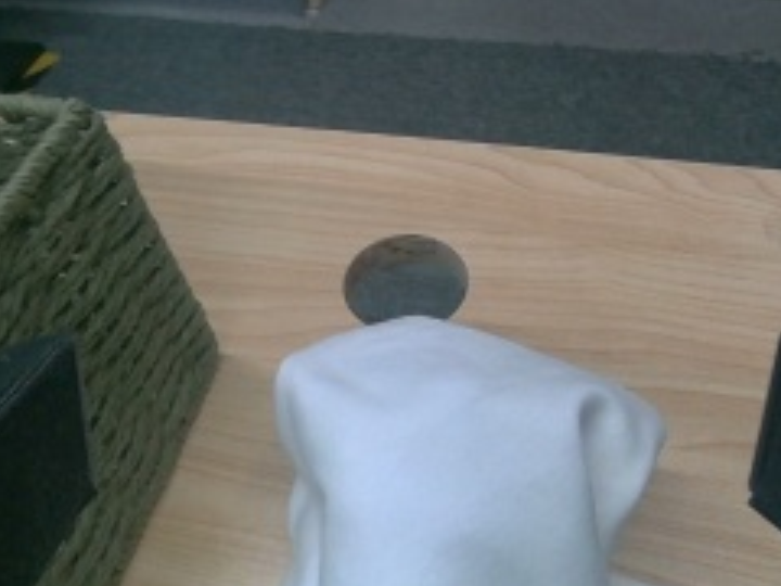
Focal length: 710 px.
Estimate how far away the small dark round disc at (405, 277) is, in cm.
28.9
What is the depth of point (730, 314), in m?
0.257
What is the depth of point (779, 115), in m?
1.141
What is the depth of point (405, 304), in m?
0.283
